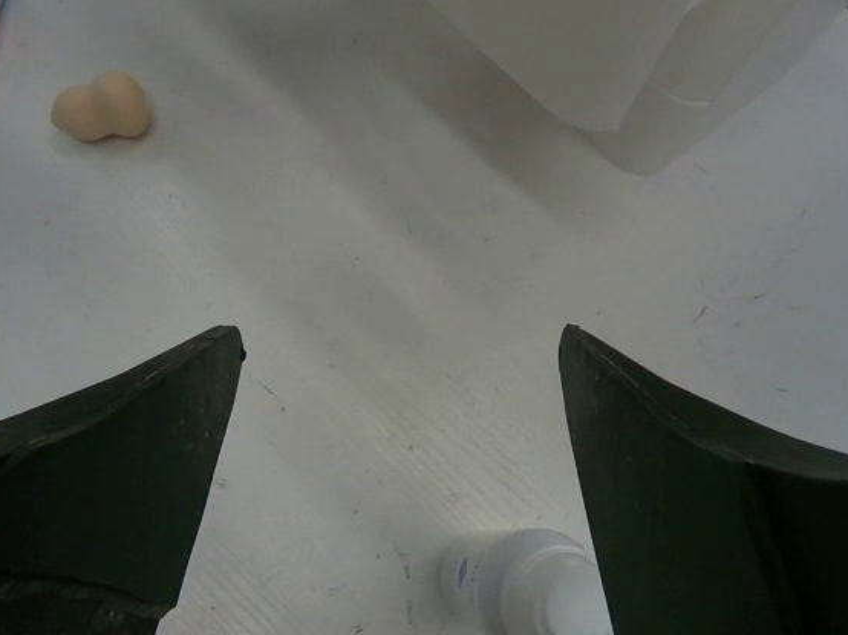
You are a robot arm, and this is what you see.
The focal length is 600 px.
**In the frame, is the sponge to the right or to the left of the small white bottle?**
left

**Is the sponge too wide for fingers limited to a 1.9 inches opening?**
no

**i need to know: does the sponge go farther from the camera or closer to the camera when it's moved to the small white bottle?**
closer

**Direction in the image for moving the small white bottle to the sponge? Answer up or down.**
up

